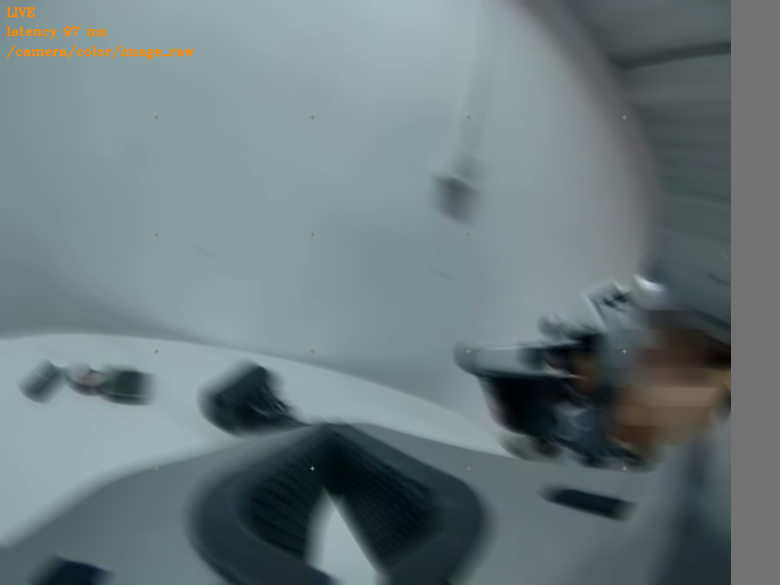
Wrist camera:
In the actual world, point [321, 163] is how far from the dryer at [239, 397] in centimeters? Roughly 48 cm
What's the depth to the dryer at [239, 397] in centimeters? Roughly 31 cm
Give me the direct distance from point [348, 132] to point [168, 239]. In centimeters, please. Roughly 46 cm
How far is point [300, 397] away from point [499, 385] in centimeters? Roughly 38 cm
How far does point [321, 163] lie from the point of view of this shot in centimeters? Roughly 49 cm
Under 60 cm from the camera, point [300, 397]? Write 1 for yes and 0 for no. 1
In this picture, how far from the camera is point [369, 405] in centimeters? Roughly 52 cm
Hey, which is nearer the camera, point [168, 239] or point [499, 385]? Point [499, 385]
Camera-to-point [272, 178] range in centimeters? Roughly 47 cm
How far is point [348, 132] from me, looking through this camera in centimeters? Roughly 49 cm
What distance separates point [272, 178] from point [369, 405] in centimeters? Roughly 54 cm
